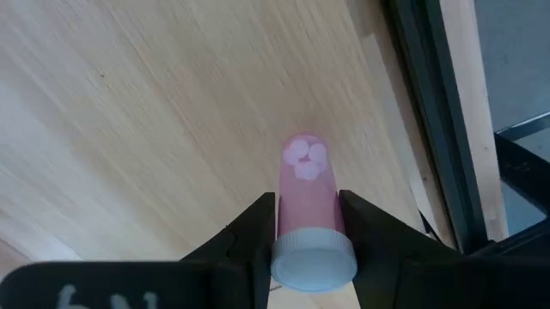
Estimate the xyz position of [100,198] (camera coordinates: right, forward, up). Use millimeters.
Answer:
(-96, 150, -23)

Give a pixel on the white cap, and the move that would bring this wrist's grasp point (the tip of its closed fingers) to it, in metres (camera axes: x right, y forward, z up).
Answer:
(314, 257), offset (0.000, -0.032, -0.009)

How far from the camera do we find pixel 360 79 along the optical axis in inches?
4.73

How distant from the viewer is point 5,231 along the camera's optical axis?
222 mm

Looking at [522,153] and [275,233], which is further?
[522,153]

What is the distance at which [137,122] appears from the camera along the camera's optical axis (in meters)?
0.13

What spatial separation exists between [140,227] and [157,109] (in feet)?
0.26

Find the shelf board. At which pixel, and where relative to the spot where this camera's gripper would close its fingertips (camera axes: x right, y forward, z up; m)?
[172,129], offset (-0.060, 0.021, 0.031)

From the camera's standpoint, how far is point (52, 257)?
9.38 inches

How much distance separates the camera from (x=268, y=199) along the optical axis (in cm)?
9.7

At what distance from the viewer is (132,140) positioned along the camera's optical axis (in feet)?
0.43

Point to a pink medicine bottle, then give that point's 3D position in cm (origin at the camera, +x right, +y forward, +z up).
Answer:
(306, 197), at (1.0, 9.4, -1.4)

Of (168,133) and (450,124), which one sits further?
(450,124)

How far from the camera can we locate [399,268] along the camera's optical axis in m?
0.06

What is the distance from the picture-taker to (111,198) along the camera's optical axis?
15.0 centimetres

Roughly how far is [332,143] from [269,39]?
0.06 metres

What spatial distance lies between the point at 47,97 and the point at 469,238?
10.83 inches

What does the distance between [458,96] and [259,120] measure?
0.351 feet

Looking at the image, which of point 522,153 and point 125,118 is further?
point 522,153

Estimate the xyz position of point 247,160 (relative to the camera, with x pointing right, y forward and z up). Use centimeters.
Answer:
(-1.4, 14.0, -0.2)
